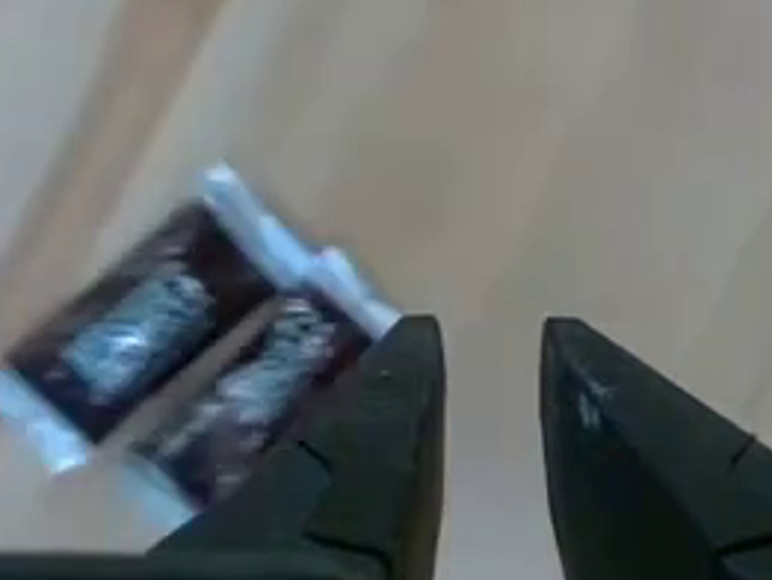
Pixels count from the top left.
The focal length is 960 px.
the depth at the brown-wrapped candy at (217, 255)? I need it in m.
0.22 m
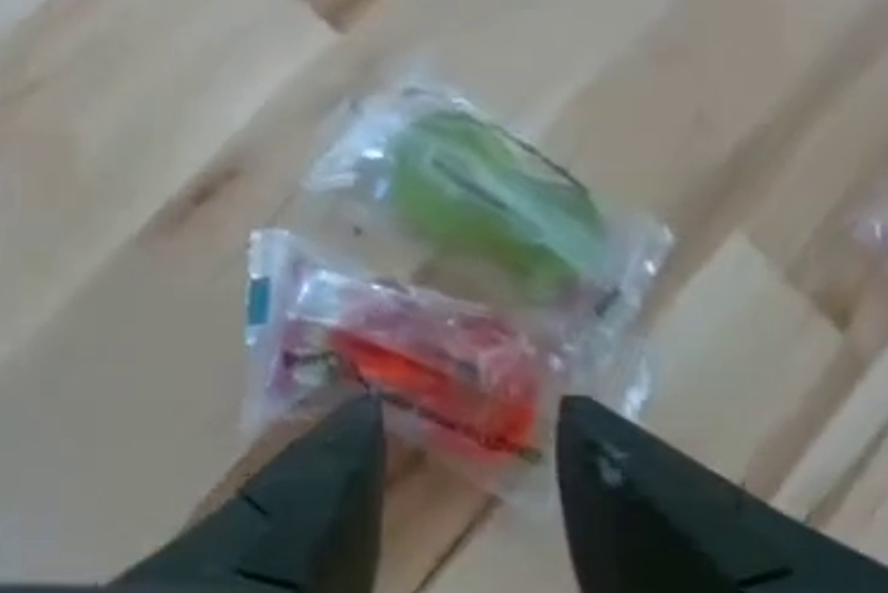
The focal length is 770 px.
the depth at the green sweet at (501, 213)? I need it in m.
0.16 m
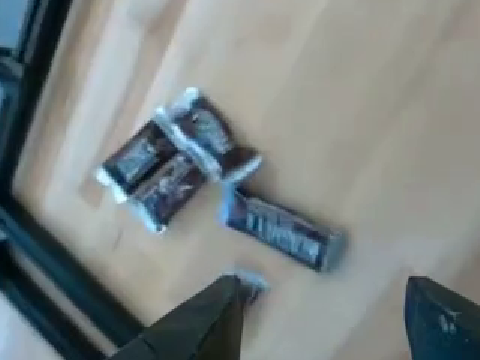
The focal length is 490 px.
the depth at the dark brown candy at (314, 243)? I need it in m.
0.30 m
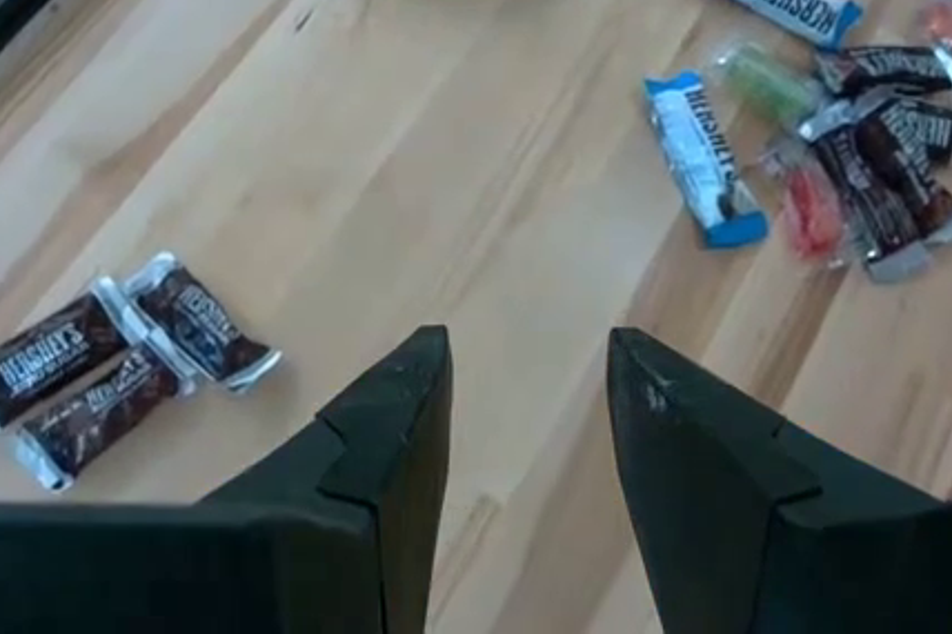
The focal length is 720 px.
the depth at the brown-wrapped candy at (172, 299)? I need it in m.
0.32 m
